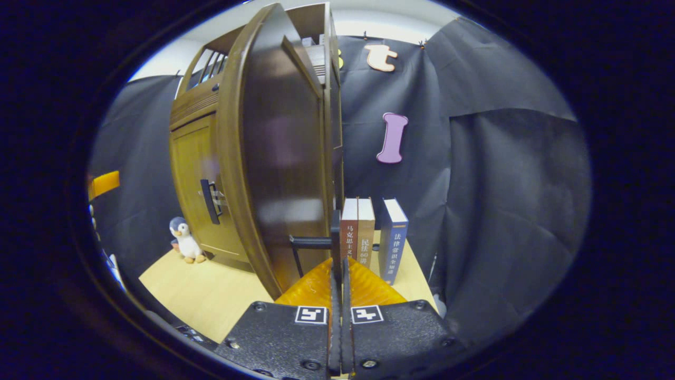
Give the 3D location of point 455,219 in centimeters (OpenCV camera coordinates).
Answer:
(33.1, 8.1, 39.2)

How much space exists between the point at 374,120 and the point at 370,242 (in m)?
0.328

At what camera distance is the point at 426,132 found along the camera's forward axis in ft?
1.219

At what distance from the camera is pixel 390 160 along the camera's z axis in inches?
15.97

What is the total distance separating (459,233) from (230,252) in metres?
0.538

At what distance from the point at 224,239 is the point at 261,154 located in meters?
0.207

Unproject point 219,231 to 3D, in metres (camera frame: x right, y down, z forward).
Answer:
(-0.172, 0.062, 0.194)

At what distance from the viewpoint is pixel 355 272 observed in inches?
4.18

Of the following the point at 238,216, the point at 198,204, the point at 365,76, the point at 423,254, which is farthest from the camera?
the point at 423,254

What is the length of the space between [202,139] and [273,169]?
174 mm

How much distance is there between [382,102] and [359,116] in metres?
0.074

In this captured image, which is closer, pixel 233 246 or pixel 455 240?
pixel 233 246

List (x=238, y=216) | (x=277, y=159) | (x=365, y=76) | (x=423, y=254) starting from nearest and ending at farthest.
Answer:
(x=238, y=216)
(x=277, y=159)
(x=365, y=76)
(x=423, y=254)

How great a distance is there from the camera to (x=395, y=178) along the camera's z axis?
42.5 cm

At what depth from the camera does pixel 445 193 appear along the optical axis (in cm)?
41.4

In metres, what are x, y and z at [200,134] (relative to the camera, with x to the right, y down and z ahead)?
(-0.183, -0.089, 0.154)

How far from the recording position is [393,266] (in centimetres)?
19.2

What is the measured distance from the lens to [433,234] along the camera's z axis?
451mm

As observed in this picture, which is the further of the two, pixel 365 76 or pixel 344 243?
pixel 365 76

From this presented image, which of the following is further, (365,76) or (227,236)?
(365,76)

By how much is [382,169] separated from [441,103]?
0.904 ft

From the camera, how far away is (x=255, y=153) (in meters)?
0.065

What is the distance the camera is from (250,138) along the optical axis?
2.37 inches
